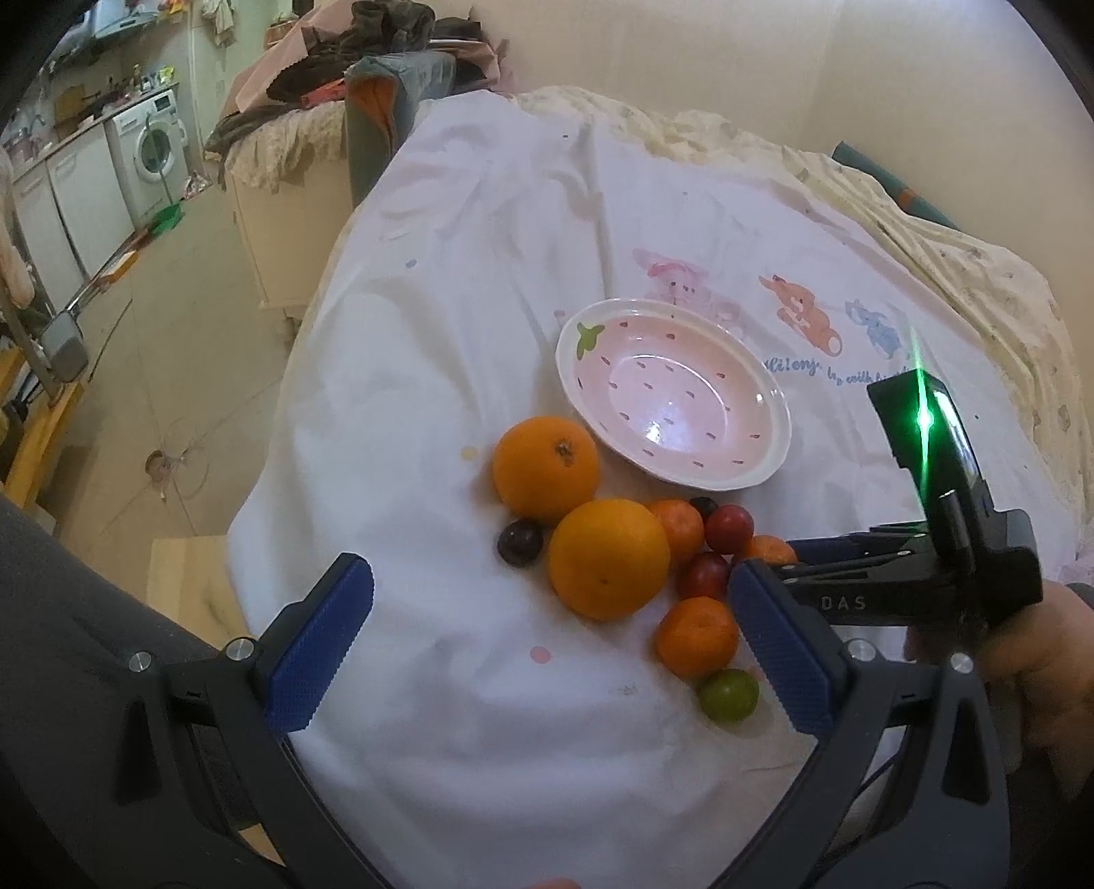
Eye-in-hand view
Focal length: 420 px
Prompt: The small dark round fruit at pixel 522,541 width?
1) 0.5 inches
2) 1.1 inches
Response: 2) 1.1 inches

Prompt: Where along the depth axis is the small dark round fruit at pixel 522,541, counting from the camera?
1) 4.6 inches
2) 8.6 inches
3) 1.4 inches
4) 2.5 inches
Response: 2) 8.6 inches

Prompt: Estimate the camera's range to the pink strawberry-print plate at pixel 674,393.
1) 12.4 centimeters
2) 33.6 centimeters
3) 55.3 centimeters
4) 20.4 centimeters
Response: 2) 33.6 centimeters

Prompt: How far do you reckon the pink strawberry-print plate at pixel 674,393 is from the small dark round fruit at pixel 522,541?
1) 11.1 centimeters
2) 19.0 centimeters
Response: 2) 19.0 centimeters

